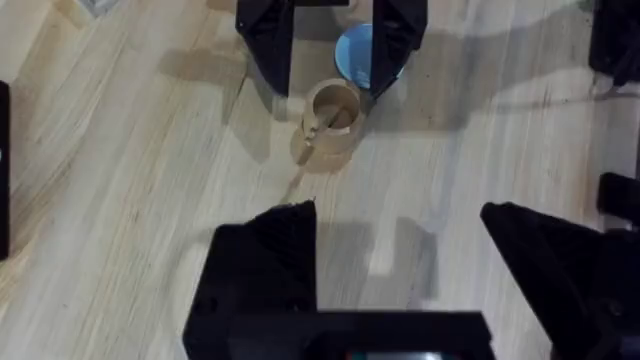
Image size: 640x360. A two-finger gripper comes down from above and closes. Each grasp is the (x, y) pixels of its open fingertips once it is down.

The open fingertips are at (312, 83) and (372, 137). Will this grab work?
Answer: Yes

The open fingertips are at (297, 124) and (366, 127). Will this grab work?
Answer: Yes

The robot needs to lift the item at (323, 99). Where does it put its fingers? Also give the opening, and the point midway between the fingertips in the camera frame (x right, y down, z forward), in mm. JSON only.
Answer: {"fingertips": [[294, 109], [369, 130]], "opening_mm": 78, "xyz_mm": [15, -64, 365]}

